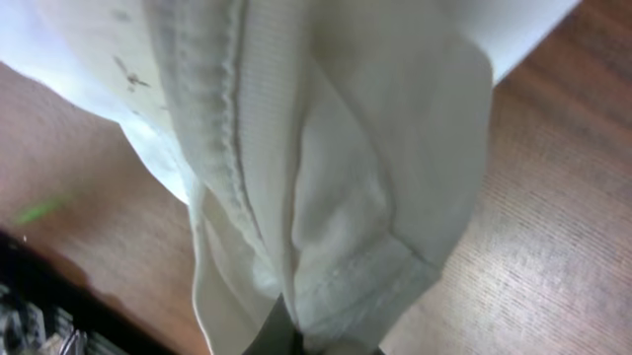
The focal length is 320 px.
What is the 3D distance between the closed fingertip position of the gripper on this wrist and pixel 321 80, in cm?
6.6

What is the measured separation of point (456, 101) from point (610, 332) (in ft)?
0.415

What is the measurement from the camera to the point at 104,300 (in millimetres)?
294

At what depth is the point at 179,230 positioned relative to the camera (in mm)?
211

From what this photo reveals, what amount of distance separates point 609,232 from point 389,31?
0.114 metres

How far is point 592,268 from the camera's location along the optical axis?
0.130 meters

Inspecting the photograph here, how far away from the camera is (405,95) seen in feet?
0.355

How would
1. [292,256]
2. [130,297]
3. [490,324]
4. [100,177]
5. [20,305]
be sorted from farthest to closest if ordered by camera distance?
[20,305]
[130,297]
[100,177]
[490,324]
[292,256]

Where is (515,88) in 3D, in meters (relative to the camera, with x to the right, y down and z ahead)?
(0.072, -0.031, 0.113)

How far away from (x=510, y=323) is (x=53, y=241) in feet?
1.133

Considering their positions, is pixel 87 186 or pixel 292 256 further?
pixel 87 186

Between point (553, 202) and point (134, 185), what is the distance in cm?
22.6

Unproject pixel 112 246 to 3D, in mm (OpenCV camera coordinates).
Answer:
(-157, 54, 248)

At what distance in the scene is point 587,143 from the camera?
0.368 ft

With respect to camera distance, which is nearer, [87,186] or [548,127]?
[548,127]

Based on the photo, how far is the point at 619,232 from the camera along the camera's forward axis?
121 millimetres

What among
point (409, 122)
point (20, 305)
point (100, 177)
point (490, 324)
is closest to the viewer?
point (409, 122)

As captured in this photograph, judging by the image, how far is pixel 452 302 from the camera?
16.1cm

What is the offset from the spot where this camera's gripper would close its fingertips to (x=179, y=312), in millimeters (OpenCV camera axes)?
(-108, 74, 161)

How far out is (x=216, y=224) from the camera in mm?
164

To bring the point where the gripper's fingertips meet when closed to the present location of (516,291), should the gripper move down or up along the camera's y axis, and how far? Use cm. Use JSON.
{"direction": "down", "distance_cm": 1.8}

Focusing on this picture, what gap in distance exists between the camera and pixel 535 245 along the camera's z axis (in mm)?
134

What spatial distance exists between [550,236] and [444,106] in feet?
0.239

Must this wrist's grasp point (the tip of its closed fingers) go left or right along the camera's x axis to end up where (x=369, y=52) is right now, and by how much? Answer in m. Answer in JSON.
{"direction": "right", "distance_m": 0.019}

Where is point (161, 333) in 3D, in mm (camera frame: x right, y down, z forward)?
(-135, 140, 283)

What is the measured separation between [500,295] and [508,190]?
5.6cm

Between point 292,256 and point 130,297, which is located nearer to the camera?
point 292,256
